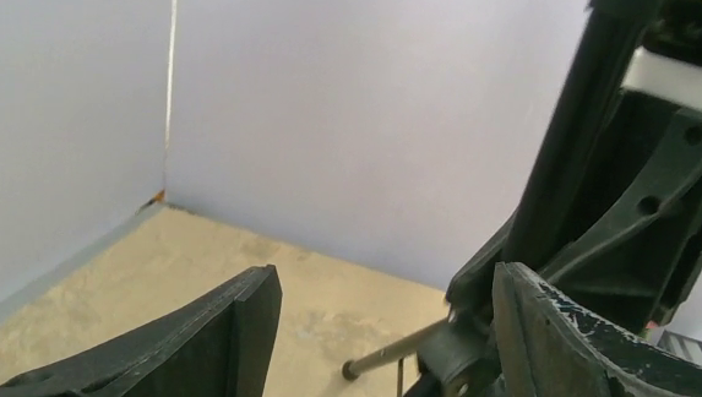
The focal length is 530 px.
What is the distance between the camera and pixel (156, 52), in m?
It's 0.686 m away.
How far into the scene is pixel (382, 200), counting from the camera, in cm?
70.3 cm.
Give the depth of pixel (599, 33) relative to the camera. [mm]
Depth: 156 mm.
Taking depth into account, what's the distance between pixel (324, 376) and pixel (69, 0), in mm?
Close to 438 mm.
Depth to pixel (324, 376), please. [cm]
Somewhere near 52.3 cm.
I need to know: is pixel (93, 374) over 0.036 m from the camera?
Yes
